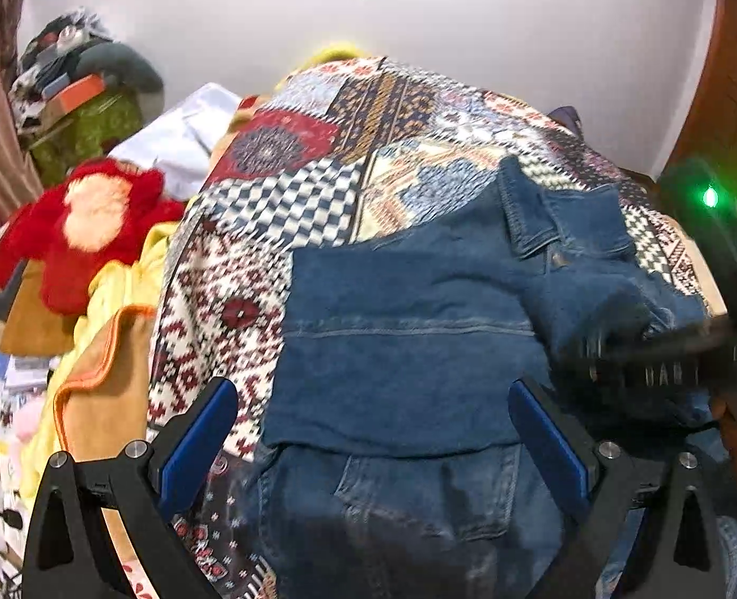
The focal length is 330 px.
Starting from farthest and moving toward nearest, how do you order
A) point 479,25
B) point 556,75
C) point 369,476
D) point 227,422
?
point 556,75, point 479,25, point 369,476, point 227,422

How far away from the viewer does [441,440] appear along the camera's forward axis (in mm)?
214

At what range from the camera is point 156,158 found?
499mm

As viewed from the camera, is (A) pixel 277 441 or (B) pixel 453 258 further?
(B) pixel 453 258

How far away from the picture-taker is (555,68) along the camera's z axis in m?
1.101

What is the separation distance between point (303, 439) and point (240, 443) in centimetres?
6.2

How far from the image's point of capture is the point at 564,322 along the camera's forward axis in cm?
22.6

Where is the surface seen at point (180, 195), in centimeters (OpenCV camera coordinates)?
(-36.9, -20.0, 53.6)

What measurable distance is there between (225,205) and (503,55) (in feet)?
4.887

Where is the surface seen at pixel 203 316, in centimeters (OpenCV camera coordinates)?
(-15.6, 1.7, 28.2)

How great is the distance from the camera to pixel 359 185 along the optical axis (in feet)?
1.231

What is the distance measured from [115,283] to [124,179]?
0.250m

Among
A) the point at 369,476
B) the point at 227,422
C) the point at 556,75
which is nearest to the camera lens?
the point at 227,422

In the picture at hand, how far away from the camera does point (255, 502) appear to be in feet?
0.647

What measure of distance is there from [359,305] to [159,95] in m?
1.632

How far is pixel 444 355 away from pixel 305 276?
0.150 meters

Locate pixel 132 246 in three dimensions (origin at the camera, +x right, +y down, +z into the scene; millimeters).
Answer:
(-338, -73, 372)

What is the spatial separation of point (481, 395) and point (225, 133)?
23.39 inches

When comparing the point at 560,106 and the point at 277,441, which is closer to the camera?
the point at 277,441

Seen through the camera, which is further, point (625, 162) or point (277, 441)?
point (625, 162)

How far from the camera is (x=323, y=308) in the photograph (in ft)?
0.958

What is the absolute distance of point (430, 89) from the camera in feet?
1.803

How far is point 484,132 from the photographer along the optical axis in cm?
42.9
